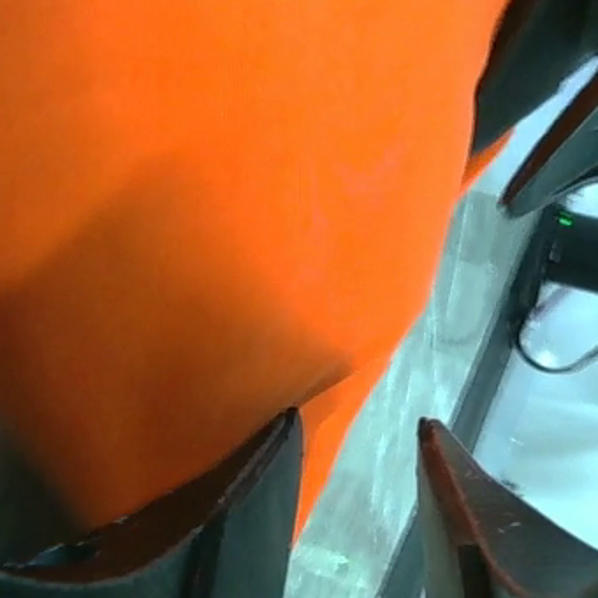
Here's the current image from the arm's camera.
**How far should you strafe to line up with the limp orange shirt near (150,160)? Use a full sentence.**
The left/right displacement of the limp orange shirt near (150,160) relative to the tool tip is 1.1 inches to the left.

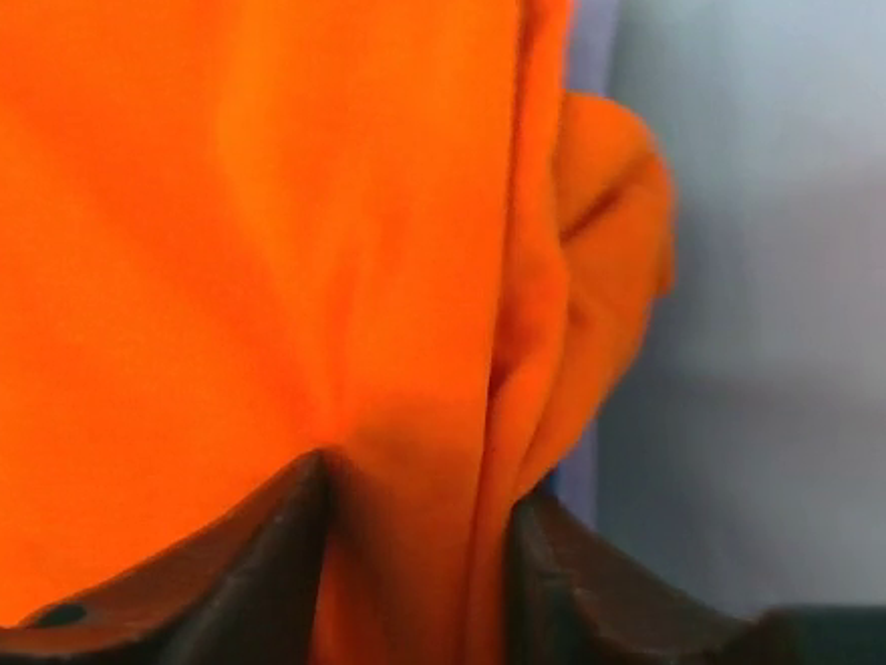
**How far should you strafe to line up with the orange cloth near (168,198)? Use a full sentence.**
The left/right displacement of the orange cloth near (168,198) relative to the tool tip is 2.0 inches to the left.

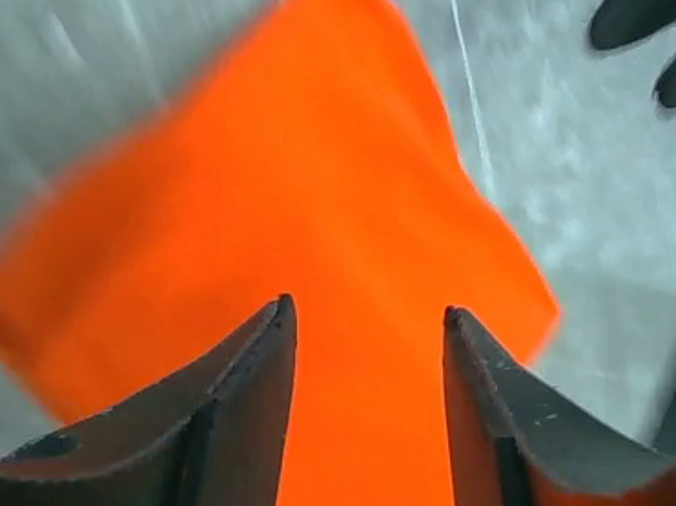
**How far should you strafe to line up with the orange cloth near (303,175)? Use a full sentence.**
The left/right displacement of the orange cloth near (303,175) relative to the tool tip is 1.3 inches to the left.

